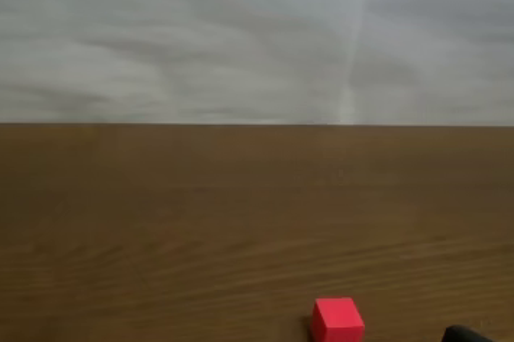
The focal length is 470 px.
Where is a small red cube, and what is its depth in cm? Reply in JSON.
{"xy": [338, 326], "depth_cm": 30.3}
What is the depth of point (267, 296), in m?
0.36
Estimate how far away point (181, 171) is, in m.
0.53
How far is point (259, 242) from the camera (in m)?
0.42
